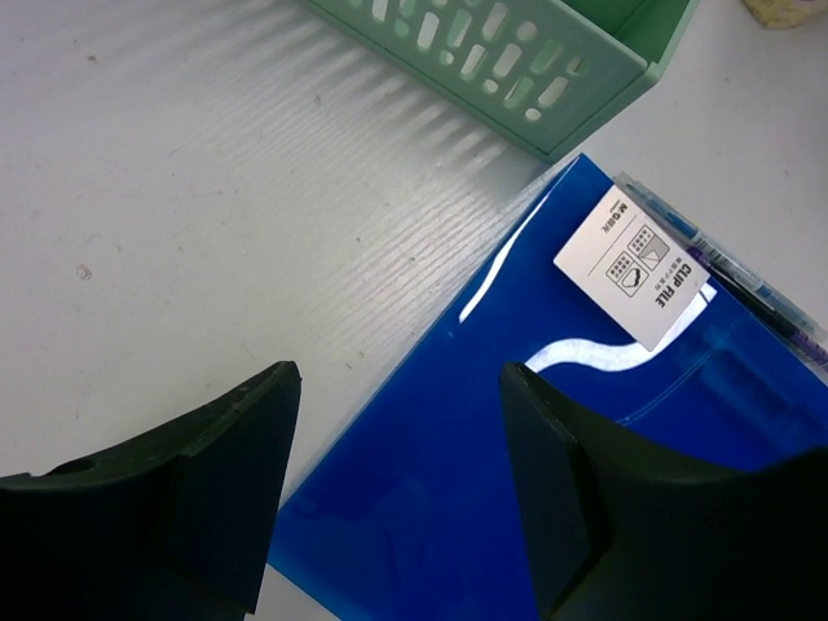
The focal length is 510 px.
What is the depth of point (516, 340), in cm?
24.7
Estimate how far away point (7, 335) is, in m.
0.211
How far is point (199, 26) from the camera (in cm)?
23.4
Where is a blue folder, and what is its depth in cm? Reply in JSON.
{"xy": [401, 529], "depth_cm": 23.2}
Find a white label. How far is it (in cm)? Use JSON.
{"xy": [622, 259], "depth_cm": 24.9}
